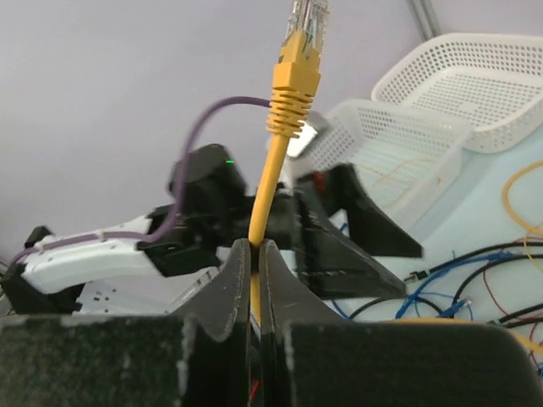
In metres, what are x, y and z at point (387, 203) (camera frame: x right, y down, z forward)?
(0.225, -0.001, 0.764)

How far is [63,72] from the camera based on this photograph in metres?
0.66

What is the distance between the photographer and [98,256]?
44.1 centimetres

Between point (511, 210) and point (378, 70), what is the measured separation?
0.46 m

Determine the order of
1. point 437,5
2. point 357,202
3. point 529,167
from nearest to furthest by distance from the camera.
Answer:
point 357,202 → point 529,167 → point 437,5

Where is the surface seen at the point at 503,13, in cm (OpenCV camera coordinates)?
(43.1, -35.4, 72.8)

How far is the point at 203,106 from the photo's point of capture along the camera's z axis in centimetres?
78.1

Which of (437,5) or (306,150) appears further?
(437,5)

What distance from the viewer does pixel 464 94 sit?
83.9cm

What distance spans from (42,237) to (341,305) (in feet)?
1.57

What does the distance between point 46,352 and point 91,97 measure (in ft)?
2.48

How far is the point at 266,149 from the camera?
88.0cm

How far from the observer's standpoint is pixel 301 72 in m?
0.12

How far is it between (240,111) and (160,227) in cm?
45.1

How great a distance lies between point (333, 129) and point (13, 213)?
686 mm

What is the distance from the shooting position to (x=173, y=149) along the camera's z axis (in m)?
0.79

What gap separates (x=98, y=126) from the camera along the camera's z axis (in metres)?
0.71

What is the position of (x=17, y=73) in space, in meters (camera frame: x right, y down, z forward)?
(-0.423, -0.217, 0.629)

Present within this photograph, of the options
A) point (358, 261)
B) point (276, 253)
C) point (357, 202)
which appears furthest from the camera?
point (357, 202)

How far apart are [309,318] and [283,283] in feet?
0.07

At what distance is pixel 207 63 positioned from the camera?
2.458ft

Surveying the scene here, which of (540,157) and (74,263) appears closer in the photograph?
(74,263)

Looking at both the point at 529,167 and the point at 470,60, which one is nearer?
the point at 529,167
